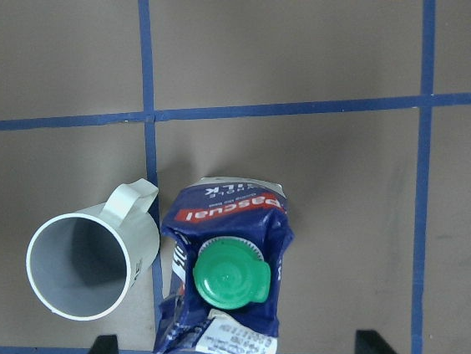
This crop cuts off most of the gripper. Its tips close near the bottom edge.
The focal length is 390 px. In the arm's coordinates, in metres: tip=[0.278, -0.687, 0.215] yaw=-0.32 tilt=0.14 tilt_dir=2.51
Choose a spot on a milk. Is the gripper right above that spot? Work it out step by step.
Milk: pixel (224, 276)
Spot straight below the gripper: (237, 321)
Gap right in the picture: about -0.005 m
Gap up in the picture: about 0.022 m
Picture right, in the arm's axes = (cos(yaw), sin(yaw)) = (cos(-0.32), sin(-0.32)) = (0.949, -0.315)
Picture up, in the arm's axes = (-sin(yaw), cos(yaw)) = (0.315, 0.949)
Move = gap right * picture right + gap up * picture up = -0.005 * (0.949, -0.315) + 0.022 * (0.315, 0.949) = (0.002, 0.022) m
Target = tip + move = (0.278, -0.687) + (0.002, 0.022) = (0.280, -0.665) m
Length of the move = sqrt(0.002^2 + 0.022^2) = 0.022 m
Lined up (within 0.02 m)? 0.022 >= 0.02, so no
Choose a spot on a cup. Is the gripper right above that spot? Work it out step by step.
Cup: pixel (82, 264)
Spot straight below the gripper: (237, 321)
Gap right in the picture: about -0.153 m
Gap up in the picture: about -0.013 m, ignoring height (the point only appears above the landing spot because of the viewpoint)
Picture right, in the arm's axes = (cos(yaw), sin(yaw)) = (cos(-0.32), sin(-0.32)) = (0.949, -0.315)
Picture up, in the arm's axes = (-sin(yaw), cos(yaw)) = (0.315, 0.949)
Move = gap right * picture right + gap up * picture up = -0.153 * (0.949, -0.315) + (-0.013) * (0.315, 0.949) = (-0.149, 0.036) m
Target = tip + move = (0.278, -0.687) + (-0.149, 0.036) = (0.129, -0.651) m
Length of the move = sqrt((-0.149)^2 + 0.036^2) = 0.153 m
Lined up (within 0.02 m)? 0.153 >= 0.02, so no
